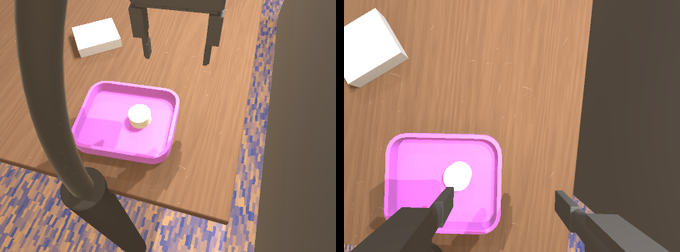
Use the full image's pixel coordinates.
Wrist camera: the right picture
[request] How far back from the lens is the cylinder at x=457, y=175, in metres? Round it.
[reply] 0.30 metres
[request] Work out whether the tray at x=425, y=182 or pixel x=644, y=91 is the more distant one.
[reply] Pixel x=644, y=91
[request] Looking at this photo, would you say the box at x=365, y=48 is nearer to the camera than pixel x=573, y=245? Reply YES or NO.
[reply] YES
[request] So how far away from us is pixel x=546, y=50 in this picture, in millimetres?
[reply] 355 millimetres
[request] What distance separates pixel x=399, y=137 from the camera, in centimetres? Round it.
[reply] 29 centimetres
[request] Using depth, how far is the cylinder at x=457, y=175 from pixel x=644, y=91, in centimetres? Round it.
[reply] 57 centimetres
